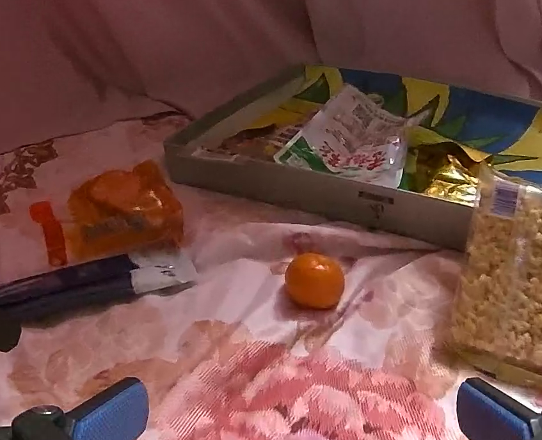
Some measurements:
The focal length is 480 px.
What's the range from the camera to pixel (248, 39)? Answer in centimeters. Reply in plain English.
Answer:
The estimated depth of pixel (248, 39) from the camera is 53.3 centimeters.
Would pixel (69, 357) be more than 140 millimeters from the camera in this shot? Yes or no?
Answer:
Yes
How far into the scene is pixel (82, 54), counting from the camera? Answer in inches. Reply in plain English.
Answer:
Pixel (82, 54) is at a depth of 20.8 inches.
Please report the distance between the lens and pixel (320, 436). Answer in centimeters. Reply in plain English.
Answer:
The camera is separated from pixel (320, 436) by 20.5 centimeters.
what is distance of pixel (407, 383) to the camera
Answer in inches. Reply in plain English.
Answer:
The camera is separated from pixel (407, 383) by 8.9 inches.
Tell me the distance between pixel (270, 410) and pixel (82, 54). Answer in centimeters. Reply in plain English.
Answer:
distance from pixel (270, 410) to pixel (82, 54) is roughly 48.7 centimeters
